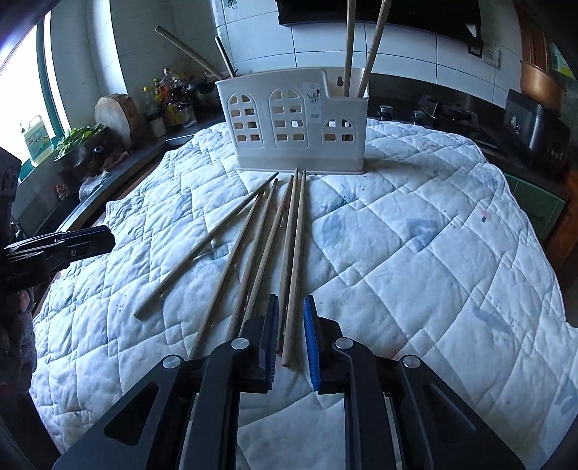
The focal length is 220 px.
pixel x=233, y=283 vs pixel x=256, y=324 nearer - pixel x=256, y=324
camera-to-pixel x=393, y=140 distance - 13.8 inches
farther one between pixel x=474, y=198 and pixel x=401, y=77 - pixel x=401, y=77
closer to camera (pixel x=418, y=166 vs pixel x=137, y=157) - pixel x=418, y=166
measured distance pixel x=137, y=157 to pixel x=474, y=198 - 36.0 inches
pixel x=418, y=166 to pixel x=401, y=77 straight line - 30.3 inches
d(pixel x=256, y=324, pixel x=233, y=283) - 3.7 inches
